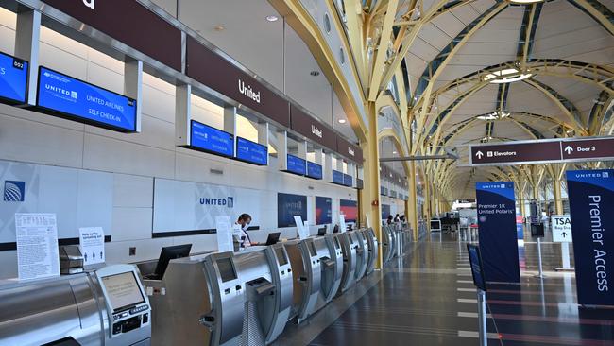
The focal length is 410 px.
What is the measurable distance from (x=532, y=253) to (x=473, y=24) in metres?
11.8

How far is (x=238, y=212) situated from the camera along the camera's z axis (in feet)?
27.7

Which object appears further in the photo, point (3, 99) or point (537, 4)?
point (537, 4)

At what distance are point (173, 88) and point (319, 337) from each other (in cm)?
463

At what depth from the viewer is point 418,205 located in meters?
32.3

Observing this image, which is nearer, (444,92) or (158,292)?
(158,292)

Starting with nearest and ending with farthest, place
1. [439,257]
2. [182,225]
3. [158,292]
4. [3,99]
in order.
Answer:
[3,99] < [158,292] < [182,225] < [439,257]

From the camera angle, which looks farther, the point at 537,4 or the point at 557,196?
the point at 557,196

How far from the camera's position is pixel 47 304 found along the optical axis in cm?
195

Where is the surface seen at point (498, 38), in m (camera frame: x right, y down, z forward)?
(10.18, -7.16, 21.98)

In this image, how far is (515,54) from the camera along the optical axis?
24047mm

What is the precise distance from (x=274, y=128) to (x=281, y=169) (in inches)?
25.4

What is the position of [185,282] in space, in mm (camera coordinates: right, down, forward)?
(-965, 868, 3287)

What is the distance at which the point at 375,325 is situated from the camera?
206 inches

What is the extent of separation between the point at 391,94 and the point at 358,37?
6329mm

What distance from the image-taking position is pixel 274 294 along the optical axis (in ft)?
13.6

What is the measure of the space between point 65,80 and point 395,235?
11.5 meters

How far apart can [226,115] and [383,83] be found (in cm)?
779

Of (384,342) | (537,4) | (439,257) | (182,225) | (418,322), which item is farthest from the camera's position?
(537,4)

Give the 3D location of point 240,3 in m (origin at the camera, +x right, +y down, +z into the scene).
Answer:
(-0.96, -2.43, 5.93)

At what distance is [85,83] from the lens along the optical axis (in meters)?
2.95

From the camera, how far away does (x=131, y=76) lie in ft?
11.1

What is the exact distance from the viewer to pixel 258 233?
364 inches
